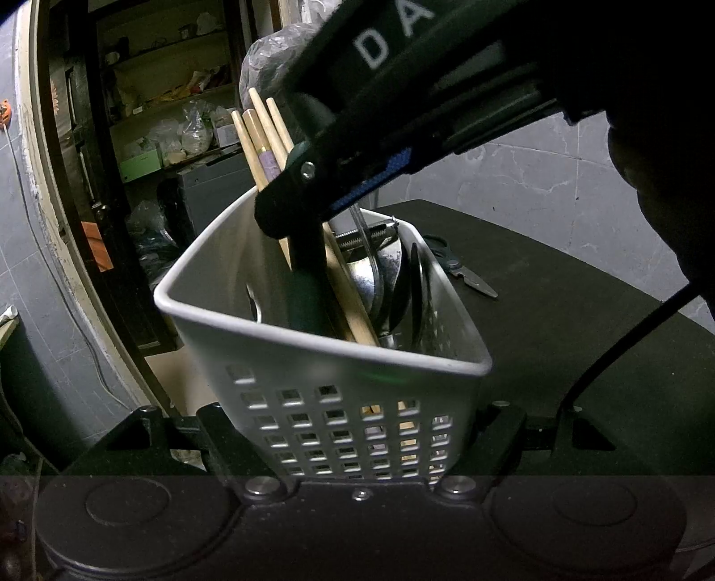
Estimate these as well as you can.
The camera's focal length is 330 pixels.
### need distance the white perforated utensil basket at (331, 358) to the black table at (581, 313)
(Unit: centimetres) Use a full sentence.
Going straight from the white perforated utensil basket at (331, 358) to the black table at (581, 313) covers 34.4 centimeters.

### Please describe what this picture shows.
The picture shows a white perforated basket holding wooden sticks and metal utensils beside a dark table, with black gripper parts in the foreground and cluttered shelves in the background.

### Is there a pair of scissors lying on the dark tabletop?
Yes, a pair of scissors is lying on the dark tabletop.

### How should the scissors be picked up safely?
The scissors should be grasped by their handles, keeping clear of the pointed blades.

### In this image, which is closer: the surface at (195, 48) or the white perforated utensil basket at (331, 358)? Use a full sentence.
Between the surface at (195, 48) and the white perforated utensil basket at (331, 358), the one closer to the camera is the white perforated utensil basket at (331, 358).

